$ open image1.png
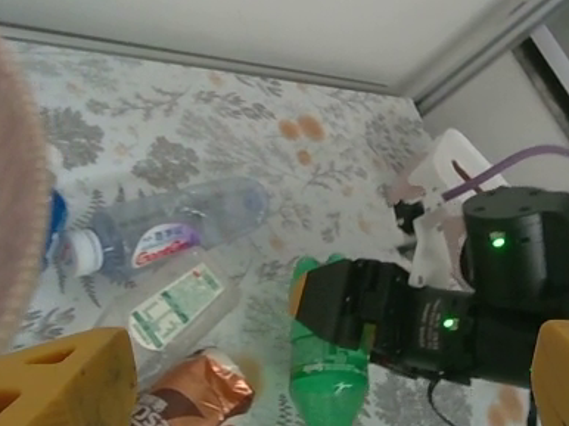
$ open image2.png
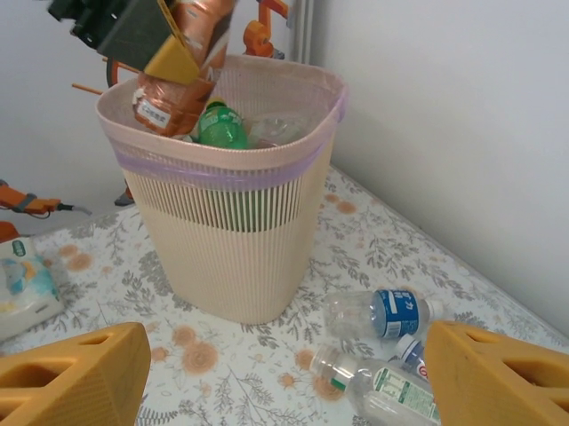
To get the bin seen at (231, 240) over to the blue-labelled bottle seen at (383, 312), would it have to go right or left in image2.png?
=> right
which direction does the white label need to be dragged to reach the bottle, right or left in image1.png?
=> right
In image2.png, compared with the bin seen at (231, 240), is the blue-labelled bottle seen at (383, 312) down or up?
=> down
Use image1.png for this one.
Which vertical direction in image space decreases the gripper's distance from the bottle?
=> down
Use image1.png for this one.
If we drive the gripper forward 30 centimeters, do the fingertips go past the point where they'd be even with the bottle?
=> yes
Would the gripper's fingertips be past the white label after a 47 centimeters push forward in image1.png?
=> yes
